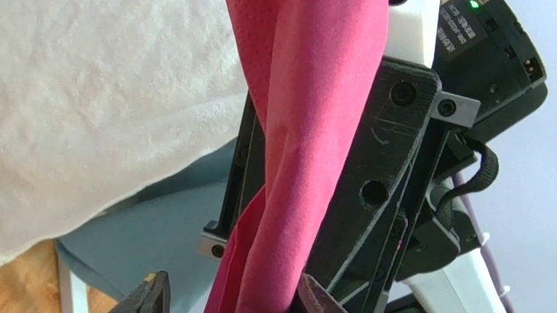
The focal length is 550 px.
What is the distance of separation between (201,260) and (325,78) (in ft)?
1.65

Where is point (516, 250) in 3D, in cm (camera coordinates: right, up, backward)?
(35.2, -14.1, -83.0)

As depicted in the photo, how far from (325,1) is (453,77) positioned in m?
0.16

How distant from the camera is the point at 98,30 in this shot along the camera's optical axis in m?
0.54

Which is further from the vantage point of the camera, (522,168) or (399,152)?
(522,168)

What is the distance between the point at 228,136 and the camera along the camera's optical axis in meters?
0.52

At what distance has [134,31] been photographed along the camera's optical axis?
1.740 feet

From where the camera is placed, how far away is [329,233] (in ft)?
0.54

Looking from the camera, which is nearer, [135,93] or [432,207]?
[432,207]

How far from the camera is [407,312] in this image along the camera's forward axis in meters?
0.52

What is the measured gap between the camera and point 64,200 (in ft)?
1.78

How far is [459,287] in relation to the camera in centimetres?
39.4

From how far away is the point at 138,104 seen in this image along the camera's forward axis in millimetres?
535

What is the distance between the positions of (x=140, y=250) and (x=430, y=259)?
36.7 centimetres

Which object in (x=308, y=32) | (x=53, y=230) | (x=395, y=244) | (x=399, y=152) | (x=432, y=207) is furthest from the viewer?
(x=53, y=230)

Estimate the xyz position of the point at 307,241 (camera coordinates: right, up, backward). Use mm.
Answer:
(6, -19, -121)

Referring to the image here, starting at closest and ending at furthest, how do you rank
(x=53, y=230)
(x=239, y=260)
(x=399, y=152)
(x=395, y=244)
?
1. (x=239, y=260)
2. (x=399, y=152)
3. (x=395, y=244)
4. (x=53, y=230)

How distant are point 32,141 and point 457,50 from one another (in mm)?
450

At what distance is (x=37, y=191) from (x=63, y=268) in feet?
0.55

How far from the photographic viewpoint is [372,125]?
175mm

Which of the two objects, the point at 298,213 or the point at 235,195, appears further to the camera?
the point at 235,195

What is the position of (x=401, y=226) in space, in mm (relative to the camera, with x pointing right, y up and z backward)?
(43, -25, -198)

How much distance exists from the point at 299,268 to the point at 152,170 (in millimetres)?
420
